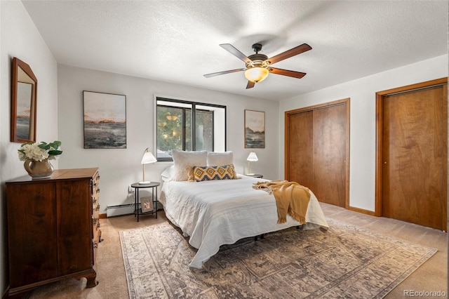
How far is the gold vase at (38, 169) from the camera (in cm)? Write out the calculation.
Edges: (24, 169), (53, 168)
Physical size ≈ 23.3 cm
Size in the image = sqrt((53 - 24)^2 + (169 - 168)^2) = 29 px
Focal length ≈ 200 px
Depth = focal length * physical size / size in the image = 200 * 23.3 / 29 = 160.7 cm
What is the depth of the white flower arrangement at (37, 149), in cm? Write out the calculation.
Edges: (18, 154), (62, 150)
Physical size ≈ 34.7 cm
Size in the image = sqrt((62 - 18)^2 + (154 - 150)^2) = 44 px
Depth = focal length * physical size / size in the image = 200 * 34.7 / 44 = 157.7 cm
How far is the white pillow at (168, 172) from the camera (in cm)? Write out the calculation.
Edges: (167, 166), (167, 181)
Physical size ≈ 26.6 cm
Size in the image = 181 - 166 = 15 px
Depth = focal length * physical size / size in the image = 200 * 26.6 / 15 = 354.7 cm
